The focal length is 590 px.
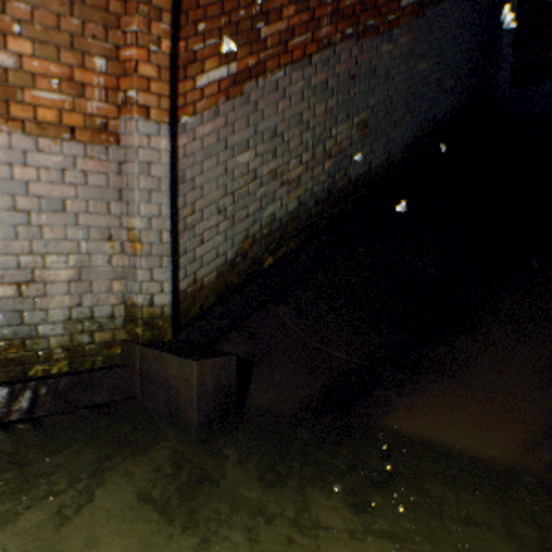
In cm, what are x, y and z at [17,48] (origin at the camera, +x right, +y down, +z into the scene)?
(-152, -133, 395)

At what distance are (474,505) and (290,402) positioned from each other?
1.62 meters

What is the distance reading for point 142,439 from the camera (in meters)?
4.08

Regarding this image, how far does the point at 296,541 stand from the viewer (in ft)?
10.5

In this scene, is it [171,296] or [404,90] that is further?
[404,90]

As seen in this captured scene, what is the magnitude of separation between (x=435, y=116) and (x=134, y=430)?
5.02 metres

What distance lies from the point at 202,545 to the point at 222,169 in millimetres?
3002

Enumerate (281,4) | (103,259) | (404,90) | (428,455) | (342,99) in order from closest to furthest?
(428,455) → (103,259) → (281,4) → (342,99) → (404,90)

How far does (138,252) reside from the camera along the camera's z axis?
4346 mm

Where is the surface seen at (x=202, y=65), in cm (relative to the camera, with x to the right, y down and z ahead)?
(-52, -157, 483)

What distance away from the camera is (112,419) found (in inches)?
164

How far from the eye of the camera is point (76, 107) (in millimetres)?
4218

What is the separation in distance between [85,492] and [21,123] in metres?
2.30

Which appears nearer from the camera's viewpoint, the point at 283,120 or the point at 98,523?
the point at 98,523

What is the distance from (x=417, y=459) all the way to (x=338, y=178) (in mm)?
3274

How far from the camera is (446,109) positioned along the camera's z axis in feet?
23.5

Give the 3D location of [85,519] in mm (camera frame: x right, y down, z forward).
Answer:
(-1041, 1364, 3234)

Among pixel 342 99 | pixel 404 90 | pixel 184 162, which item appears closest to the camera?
pixel 184 162

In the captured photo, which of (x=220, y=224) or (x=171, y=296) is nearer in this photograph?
(x=171, y=296)

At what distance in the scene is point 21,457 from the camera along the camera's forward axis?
3.65 metres

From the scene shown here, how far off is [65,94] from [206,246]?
147 centimetres

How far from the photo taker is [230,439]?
4072 mm

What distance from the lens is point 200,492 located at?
3.58 meters
